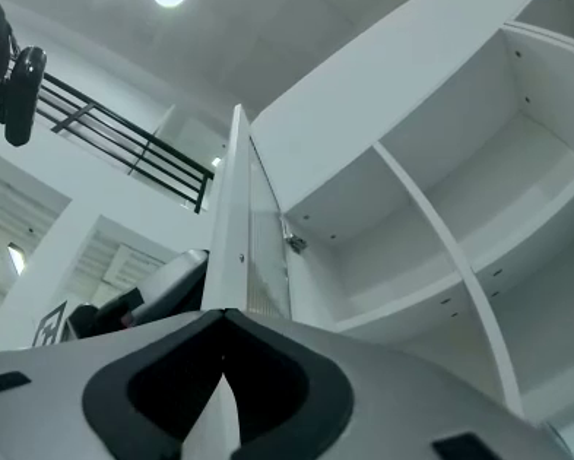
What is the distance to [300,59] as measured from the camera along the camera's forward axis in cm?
367.6

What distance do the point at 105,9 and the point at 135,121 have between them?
9.206 feet

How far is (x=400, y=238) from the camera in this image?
59.2 centimetres

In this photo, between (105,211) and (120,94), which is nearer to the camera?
(105,211)

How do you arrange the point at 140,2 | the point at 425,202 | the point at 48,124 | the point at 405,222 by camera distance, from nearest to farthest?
the point at 425,202 < the point at 405,222 < the point at 48,124 < the point at 140,2

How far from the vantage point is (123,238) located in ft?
4.03

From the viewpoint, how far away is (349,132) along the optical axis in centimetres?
94.9

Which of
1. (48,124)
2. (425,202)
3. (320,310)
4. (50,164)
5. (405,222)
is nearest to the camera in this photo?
(425,202)

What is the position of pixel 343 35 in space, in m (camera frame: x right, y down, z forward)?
(1.338, -3.620, 3.425)

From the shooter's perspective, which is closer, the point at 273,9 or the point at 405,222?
the point at 405,222

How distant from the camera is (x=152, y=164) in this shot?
180.6cm

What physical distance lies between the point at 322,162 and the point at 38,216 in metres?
2.49

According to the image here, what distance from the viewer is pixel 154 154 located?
1890 mm

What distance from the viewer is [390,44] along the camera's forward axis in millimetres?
945

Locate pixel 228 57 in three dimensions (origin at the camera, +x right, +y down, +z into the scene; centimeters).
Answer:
(-93.3, -326.0, 333.9)

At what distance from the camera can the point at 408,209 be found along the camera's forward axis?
60.4cm

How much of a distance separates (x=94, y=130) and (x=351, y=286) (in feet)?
7.66

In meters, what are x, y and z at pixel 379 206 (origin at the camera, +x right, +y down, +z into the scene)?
(0.248, -0.058, 0.601)

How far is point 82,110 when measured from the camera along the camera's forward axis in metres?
1.33

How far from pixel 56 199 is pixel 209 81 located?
3.87 metres

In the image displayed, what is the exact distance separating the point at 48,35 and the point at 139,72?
1808mm

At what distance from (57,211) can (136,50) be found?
12.329 ft

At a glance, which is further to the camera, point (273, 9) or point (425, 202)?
point (273, 9)
